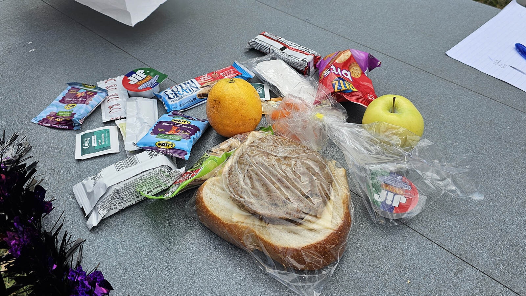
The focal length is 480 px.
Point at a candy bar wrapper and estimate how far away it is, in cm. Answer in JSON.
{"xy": [125, 185], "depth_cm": 53.4}
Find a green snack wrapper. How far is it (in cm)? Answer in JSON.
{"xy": [207, 165], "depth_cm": 53.2}
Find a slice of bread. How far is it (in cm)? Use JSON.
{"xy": [283, 234], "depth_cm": 48.0}
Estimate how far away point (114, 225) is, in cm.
53.2
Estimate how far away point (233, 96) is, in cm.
55.3
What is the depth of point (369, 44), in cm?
78.9
